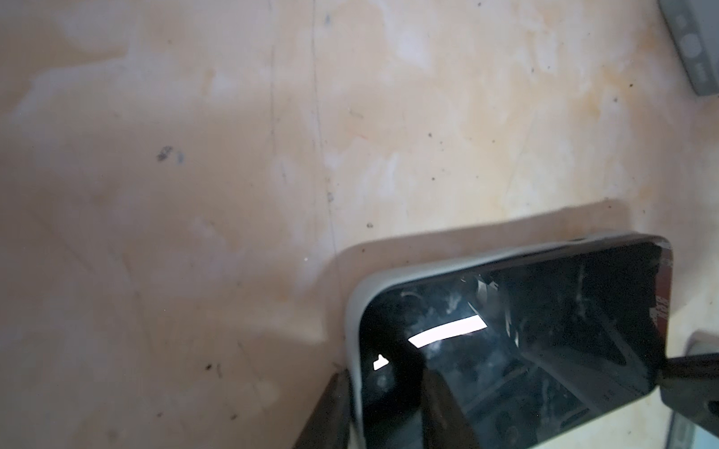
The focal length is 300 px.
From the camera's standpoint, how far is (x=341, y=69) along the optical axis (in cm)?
9.3

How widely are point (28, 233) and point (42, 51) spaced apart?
3.8 cm

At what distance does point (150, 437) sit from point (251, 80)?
92mm

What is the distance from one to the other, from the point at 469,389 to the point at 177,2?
0.444ft

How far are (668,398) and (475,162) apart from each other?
137 mm

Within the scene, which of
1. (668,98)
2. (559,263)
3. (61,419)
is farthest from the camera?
(668,98)

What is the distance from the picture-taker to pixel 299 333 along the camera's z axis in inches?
3.74

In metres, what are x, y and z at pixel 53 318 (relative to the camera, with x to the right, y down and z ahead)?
(-0.071, 0.020, 0.078)

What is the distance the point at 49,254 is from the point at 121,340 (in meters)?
0.02

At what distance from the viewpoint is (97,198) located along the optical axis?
78mm

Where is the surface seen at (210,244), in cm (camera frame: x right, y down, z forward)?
(-4.0, 0.5, 8.6)

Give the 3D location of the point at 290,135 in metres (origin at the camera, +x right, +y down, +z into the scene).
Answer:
(-0.020, -0.024, 0.090)

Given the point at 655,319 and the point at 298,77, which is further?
the point at 655,319

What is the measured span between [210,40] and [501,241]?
0.375 feet

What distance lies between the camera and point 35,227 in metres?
0.07

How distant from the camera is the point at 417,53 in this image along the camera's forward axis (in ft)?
0.33

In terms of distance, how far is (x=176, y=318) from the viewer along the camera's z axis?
3.35 inches

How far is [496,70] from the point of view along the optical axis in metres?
0.11

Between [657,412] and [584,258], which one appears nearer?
[584,258]

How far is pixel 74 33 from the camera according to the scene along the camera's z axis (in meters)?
0.07

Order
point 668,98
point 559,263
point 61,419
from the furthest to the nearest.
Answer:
point 668,98, point 559,263, point 61,419

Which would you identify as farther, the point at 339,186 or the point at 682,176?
the point at 682,176

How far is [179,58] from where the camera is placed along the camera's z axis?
8.1 cm
